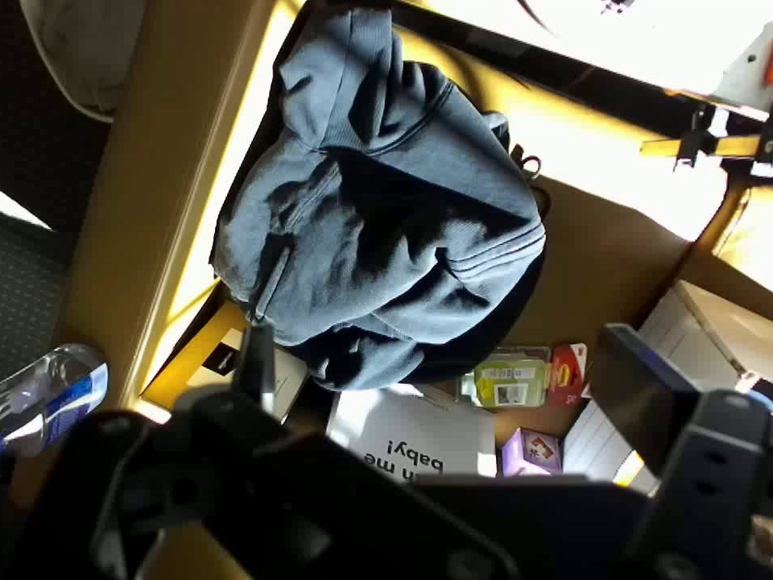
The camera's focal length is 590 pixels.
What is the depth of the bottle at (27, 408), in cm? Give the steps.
Physical size ≈ 7.2 cm
Edge pixels: (9, 377), (49, 443)
Size in the image = √((49 - 9)² + (443 - 377)²) = 77 px
Depth = focal length × physical size / size in the image = 590 × 7.2 / 77 = 55.2 cm
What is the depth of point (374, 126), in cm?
66.0
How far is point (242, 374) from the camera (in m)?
0.13
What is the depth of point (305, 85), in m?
0.66
